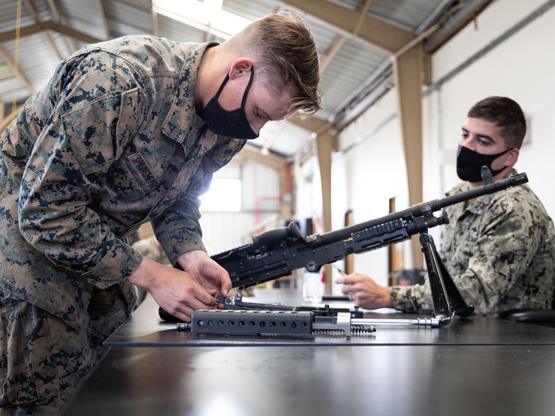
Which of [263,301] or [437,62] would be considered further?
[437,62]

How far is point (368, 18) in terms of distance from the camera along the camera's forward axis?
190 inches

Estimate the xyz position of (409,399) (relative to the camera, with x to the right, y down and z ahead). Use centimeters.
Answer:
(13, 19, 53)

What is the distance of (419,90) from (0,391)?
4.59 meters

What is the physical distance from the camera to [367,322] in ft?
4.05

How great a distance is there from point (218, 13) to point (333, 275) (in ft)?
15.4

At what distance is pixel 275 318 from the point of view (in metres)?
0.97

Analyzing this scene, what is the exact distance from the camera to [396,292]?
1647 mm

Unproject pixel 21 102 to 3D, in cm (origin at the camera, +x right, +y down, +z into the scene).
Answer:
(-462, -190, 937)

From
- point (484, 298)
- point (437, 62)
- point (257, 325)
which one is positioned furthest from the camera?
point (437, 62)

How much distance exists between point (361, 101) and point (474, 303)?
5.87 metres

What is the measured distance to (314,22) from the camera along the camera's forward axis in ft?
16.2

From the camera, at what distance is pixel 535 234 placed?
1693 millimetres

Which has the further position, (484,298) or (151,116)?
(484,298)

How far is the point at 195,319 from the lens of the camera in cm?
100

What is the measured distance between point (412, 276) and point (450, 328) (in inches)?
131

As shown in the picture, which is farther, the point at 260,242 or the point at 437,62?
the point at 437,62

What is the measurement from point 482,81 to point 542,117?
946 mm

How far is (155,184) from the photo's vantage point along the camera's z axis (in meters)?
1.19

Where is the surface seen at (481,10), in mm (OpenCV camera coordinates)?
(1625, -1579, 4121)

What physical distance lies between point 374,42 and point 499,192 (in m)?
3.43

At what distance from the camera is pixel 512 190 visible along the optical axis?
179 cm

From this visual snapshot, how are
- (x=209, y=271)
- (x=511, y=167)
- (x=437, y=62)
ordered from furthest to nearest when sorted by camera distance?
(x=437, y=62), (x=511, y=167), (x=209, y=271)
